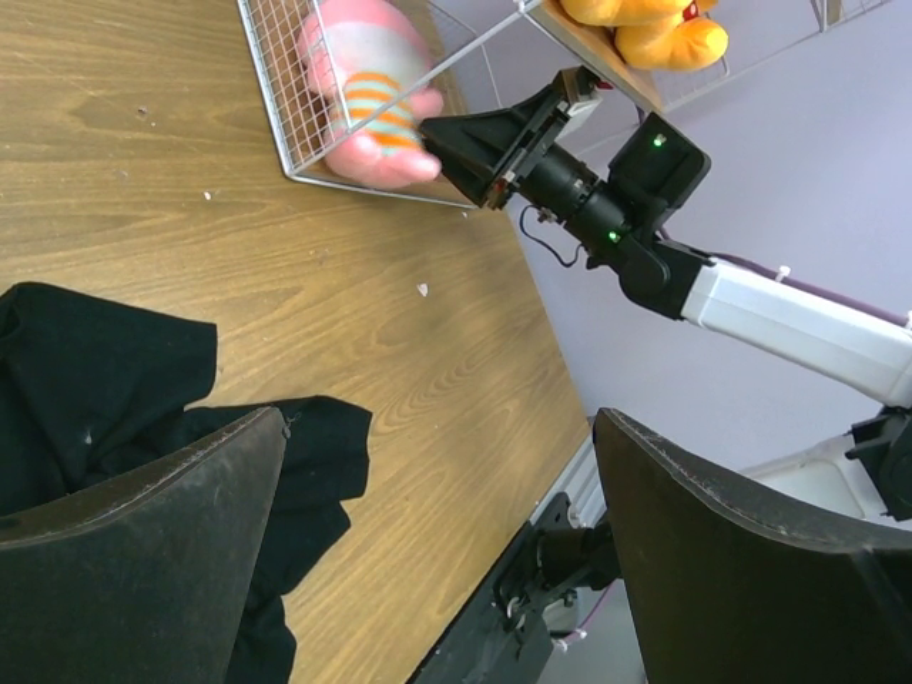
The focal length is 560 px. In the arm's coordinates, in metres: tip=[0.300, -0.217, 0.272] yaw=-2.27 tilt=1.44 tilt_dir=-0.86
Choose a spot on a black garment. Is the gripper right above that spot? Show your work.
Black garment: at (100, 376)
Where the gripper would land: (70, 526)
Gap right in the image: about -0.012 m, ignoring height (the point only appears right of the landing spot because of the viewpoint)
Gap up in the image: about 0.079 m
Image right, in the arm's axes = (cos(yaw), sin(yaw)) = (cos(-2.27), sin(-2.27)) = (-0.644, -0.765)
Image up, in the arm's axes = (-sin(yaw), cos(yaw)) = (0.765, -0.644)
Move = gap right * image right + gap up * image up = -0.012 * (-0.644, -0.765) + 0.079 * (0.765, -0.644) = (0.068, -0.042) m
Target = tip + move = (0.300, -0.217) + (0.068, -0.042) = (0.368, -0.259) m
Length of the move = sqrt(0.068^2 + (-0.042)^2) = 0.080 m
Lined up (within 0.02 m)? 0.080 >= 0.02, so no
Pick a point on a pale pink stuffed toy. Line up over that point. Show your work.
Pale pink stuffed toy: at (381, 56)
Where the gripper would land: (70, 526)
Gap right in the image: about 0.091 m
Gap up in the image: about 0.399 m
Image right, in the arm's axes = (cos(yaw), sin(yaw)) = (cos(-2.27), sin(-2.27)) = (-0.644, -0.765)
Image up, in the arm's axes = (-sin(yaw), cos(yaw)) = (0.765, -0.644)
Move = gap right * image right + gap up * image up = 0.091 * (-0.644, -0.765) + 0.399 * (0.765, -0.644) = (0.247, -0.327) m
Target = tip + move = (0.300, -0.217) + (0.247, -0.327) = (0.547, -0.544) m
Length of the move = sqrt(0.247^2 + (-0.327)^2) = 0.410 m
Already lined up (within 0.02 m)? 0.410 >= 0.02, so no
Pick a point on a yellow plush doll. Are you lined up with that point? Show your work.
Yellow plush doll: at (660, 34)
Where the gripper would land: (70, 526)
Gap right in the image: about 0.210 m
Gap up in the image: about 0.381 m
Image right, in the arm's axes = (cos(yaw), sin(yaw)) = (cos(-2.27), sin(-2.27)) = (-0.644, -0.765)
Image up, in the arm's axes = (-sin(yaw), cos(yaw)) = (0.765, -0.644)
Move = gap right * image right + gap up * image up = 0.210 * (-0.644, -0.765) + 0.381 * (0.765, -0.644) = (0.156, -0.406) m
Target = tip + move = (0.300, -0.217) + (0.156, -0.406) = (0.456, -0.623) m
Length of the move = sqrt(0.156^2 + (-0.406)^2) = 0.435 m
Lined up (within 0.02 m)? 0.435 >= 0.02, so no
